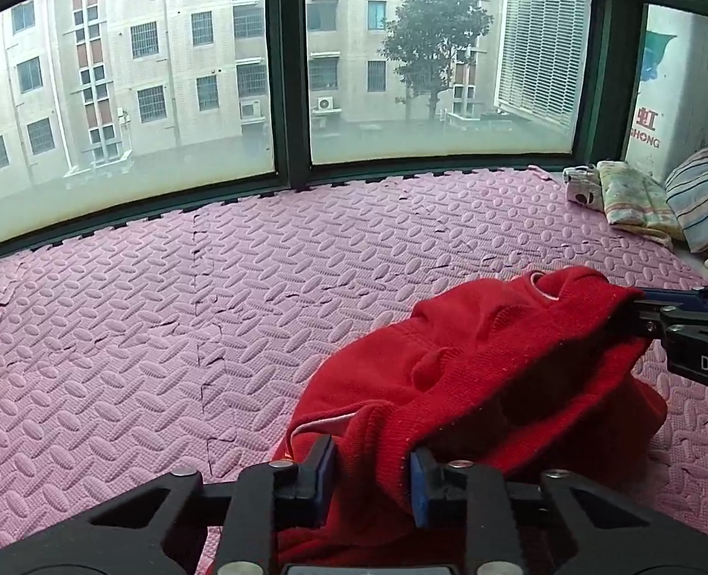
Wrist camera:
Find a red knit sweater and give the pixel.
column 488, row 372
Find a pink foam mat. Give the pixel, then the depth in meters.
column 159, row 336, 0.38 m
